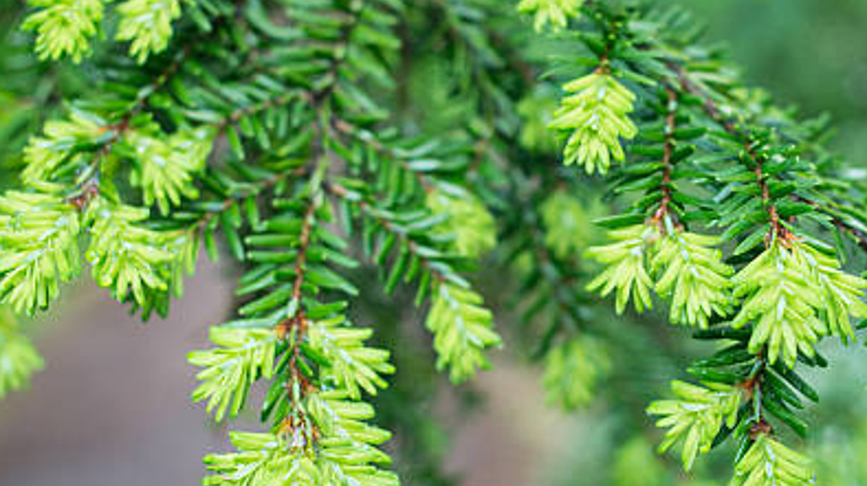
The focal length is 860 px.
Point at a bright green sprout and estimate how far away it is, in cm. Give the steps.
Pixel: (309, 473)
Edges: (205, 484), (388, 460)
Span in pixels = sqrt((388 - 205)^2 + (484 - 460)^2) = 185 px
True span: about 4.0 cm
Distance = focal length * true span / span in pixels = 860 * 4.0 / 185 = 18.6 cm
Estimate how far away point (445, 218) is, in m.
0.230
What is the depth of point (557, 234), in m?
0.252
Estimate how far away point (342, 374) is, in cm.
19.6
